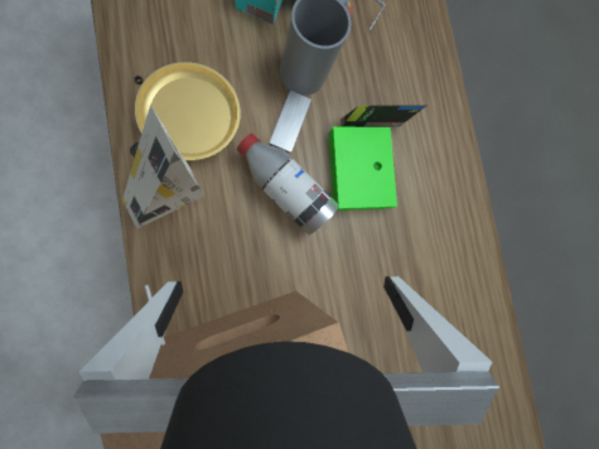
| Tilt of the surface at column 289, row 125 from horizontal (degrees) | 0 |
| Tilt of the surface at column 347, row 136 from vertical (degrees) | 90 |
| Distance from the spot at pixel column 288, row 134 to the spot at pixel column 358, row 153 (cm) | 10.2 |
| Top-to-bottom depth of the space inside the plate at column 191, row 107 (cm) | 1.3 |
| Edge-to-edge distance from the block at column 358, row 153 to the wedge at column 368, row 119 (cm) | 1.0 |
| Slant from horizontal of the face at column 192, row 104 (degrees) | 0 |
